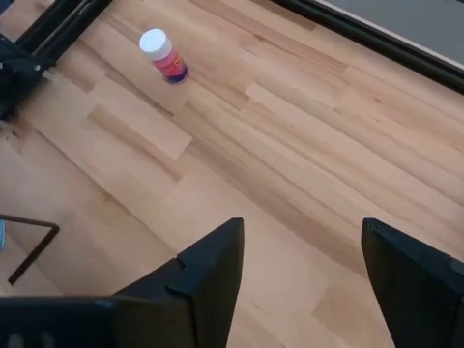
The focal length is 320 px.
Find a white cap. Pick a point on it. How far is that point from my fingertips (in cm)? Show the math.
Where the fingertips would meet: pixel (307, 229), depth: about 10.9 cm
White cap: pixel (164, 54), depth: about 42.7 cm
Ahead = object depth - fingertip depth = 42.7 - 10.9 = 31.8 cm
Right of the fingertips: about -16.4 cm
Down from the fingertips: about -18.4 cm
Total distance = sqrt(ahead^2 + right^2 + down^2) = sqrt(31.8^2 + (-16.4)^2 + (-18.4)^2) = 40.2 cm
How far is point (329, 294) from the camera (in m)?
0.368
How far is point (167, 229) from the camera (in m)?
0.422
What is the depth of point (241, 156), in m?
0.436
